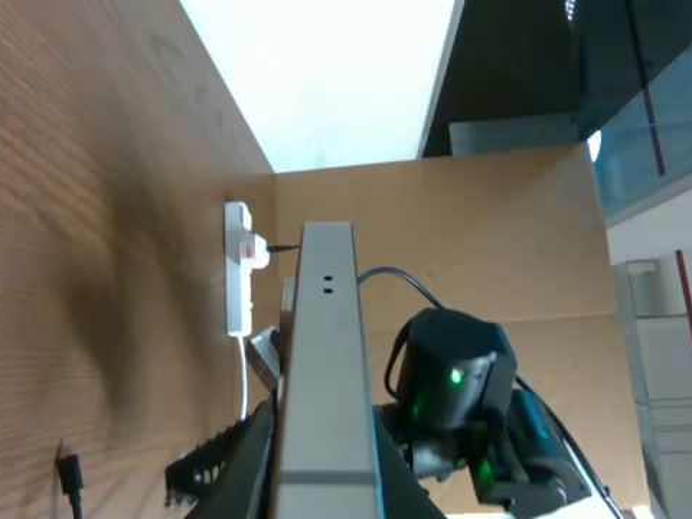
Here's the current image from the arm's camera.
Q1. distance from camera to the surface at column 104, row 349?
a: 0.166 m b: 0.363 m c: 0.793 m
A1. b: 0.363 m

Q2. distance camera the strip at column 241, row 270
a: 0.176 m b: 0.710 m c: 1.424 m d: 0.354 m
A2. b: 0.710 m

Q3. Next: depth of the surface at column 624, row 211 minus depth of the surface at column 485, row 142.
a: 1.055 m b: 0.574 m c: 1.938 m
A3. a: 1.055 m

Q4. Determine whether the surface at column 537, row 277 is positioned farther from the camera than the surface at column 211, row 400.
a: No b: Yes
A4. b: Yes

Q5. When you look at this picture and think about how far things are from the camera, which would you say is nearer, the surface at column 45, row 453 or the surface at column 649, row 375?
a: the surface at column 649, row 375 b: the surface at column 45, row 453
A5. b: the surface at column 45, row 453

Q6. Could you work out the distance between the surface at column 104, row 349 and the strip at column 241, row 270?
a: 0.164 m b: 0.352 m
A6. b: 0.352 m

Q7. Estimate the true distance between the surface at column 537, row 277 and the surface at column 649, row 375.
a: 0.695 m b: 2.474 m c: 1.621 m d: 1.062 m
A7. b: 2.474 m

